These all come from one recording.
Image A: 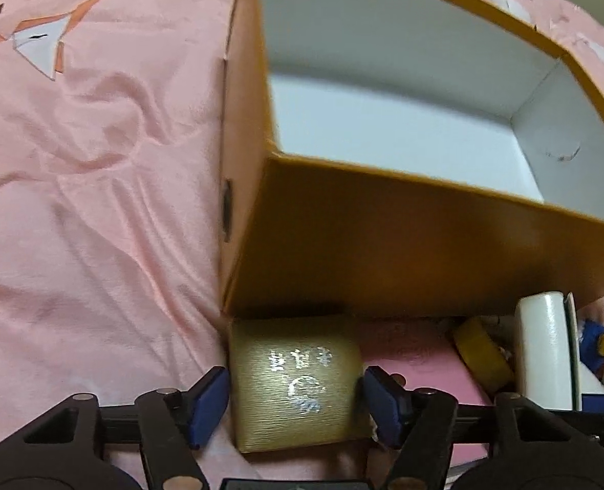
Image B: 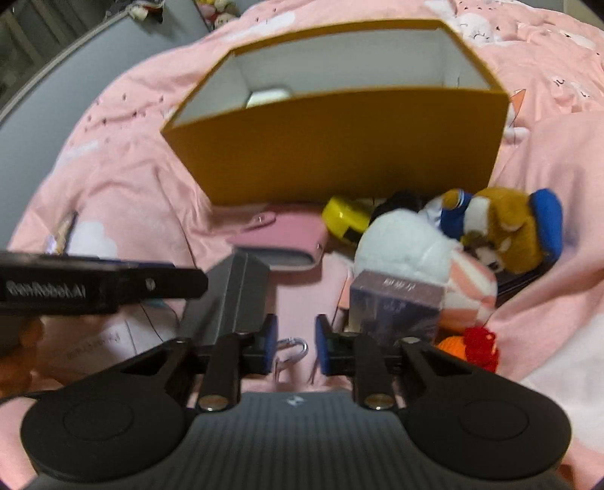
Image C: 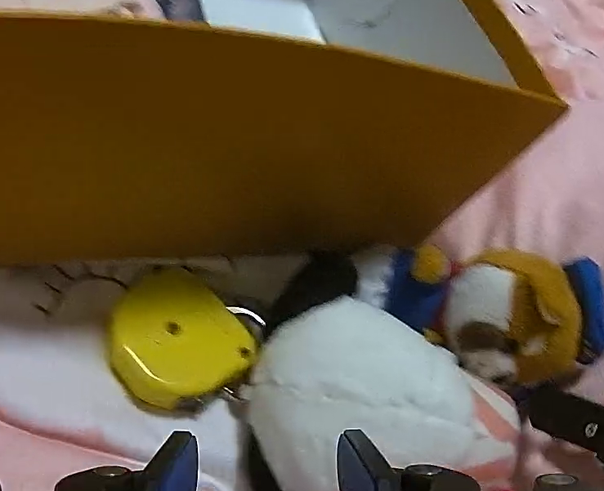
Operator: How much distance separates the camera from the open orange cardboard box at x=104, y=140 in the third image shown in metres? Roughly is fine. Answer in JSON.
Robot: {"result_m": 0.16}
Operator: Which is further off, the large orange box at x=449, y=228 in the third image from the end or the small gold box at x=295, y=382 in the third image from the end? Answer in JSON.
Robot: {"result": "small gold box"}
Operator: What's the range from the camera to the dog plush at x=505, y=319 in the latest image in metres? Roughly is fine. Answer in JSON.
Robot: {"result_m": 0.22}
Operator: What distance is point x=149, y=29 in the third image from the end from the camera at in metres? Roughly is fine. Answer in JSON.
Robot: {"result_m": 0.25}
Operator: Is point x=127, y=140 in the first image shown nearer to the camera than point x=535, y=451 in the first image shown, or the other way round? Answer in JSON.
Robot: {"result": "point x=535, y=451 in the first image shown"}
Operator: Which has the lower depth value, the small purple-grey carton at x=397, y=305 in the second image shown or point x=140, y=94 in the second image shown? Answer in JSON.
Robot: {"result": "small purple-grey carton at x=397, y=305 in the second image shown"}
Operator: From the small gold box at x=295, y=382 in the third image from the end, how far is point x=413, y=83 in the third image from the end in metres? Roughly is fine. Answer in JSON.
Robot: {"result_m": 0.27}
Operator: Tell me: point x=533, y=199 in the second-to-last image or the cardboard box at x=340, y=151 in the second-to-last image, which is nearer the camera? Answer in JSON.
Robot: {"result": "point x=533, y=199 in the second-to-last image"}
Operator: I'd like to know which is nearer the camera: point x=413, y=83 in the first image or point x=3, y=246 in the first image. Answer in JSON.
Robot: {"result": "point x=3, y=246 in the first image"}
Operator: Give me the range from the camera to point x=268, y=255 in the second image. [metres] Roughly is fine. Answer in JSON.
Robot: {"result_m": 0.20}
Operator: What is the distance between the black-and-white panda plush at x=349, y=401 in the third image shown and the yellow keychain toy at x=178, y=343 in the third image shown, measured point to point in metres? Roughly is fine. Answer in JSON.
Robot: {"result_m": 0.06}
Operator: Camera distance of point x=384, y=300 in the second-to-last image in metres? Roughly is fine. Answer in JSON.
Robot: {"result_m": 0.13}
